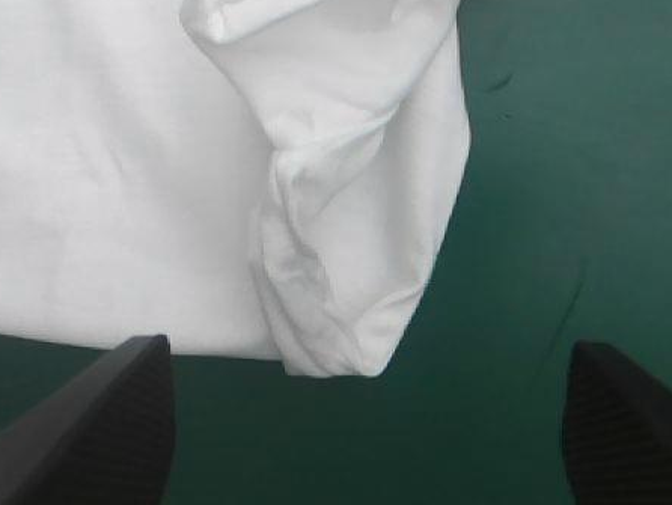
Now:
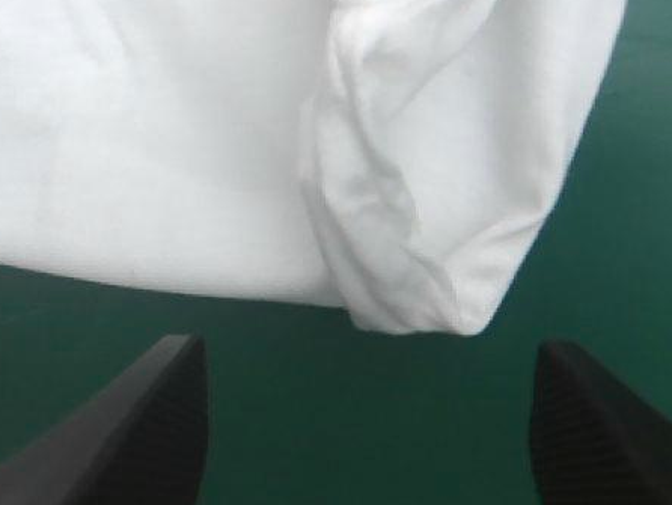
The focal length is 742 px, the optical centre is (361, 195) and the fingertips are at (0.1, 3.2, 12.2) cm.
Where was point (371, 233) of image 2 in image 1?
[298, 296]
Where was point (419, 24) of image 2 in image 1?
[329, 160]
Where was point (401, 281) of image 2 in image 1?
[320, 332]
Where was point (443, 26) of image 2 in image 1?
[345, 161]
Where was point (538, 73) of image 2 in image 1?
[412, 190]
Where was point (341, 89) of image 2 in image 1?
[278, 200]
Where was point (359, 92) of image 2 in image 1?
[290, 202]
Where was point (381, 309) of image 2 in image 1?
[306, 355]
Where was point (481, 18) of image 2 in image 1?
[371, 155]
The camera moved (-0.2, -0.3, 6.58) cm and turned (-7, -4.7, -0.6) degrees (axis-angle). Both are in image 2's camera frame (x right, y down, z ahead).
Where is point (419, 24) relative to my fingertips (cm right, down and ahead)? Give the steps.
Match in image 1: (329, 160)
Lens distortion: small
Without the rotation = (329, 160) rotated by (7, 4.7, 0.6) degrees = (391, 68)
Parallax in y = 68 - 24 = 44 px
Pixels from centre = 68 - 195 = -127 px
Depth = (focal length * move down - pixels from centre * move ahead) / parallax = (742 * (-0.3) - (-127) * 6.58) / 44 = (-222.6 - (-835.66)) / 44 = 613.06 / 44 = 13.9 cm
Right of the camera = (x - centre x) * depth / focal length = (419 - 361) * 13.9 / 742 = 1.1 cm
Down from the camera = (y - centre y) * depth / focal length = (24 - 195) * 13.9 / 742 = -3.2 cm
Offset = (right, down, depth) - fingertips = (1.1, -3.2, 13.9) - (0.1, 3.2, 12.2) = (1.0, -6.4, 1.7) cm
Between the fingers? no
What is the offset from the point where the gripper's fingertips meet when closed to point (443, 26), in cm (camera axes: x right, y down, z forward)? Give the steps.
Match in image 1: (345, 161)
Lens distortion: small
Without the rotation = (345, 161) rotated by (7, 4.7, 0.6) degrees = (407, 69)
Parallax in y = 69 - 26 = 43 px
Pixels from centre = 69 - 195 = -126 px
Depth = (focal length * move down - pixels from centre * move ahead) / parallax = (742 * (-0.3) - (-126) * 6.58) / 43 = (-222.6 - (-829.08)) / 43 = 606.48 / 43 = 14.1 cm
Right of the camera = (x - centre x) * depth / focal length = (443 - 361) * 14.1 / 742 = 1.6 cm
Down from the camera = (y - centre y) * depth / focal length = (26 - 195) * 14.1 / 742 = -3.2 cm
Offset = (right, down, depth) - fingertips = (1.6, -3.2, 14.1) - (0.1, 3.2, 12.2) = (1.5, -6.4, 1.9) cm
Between the fingers? no
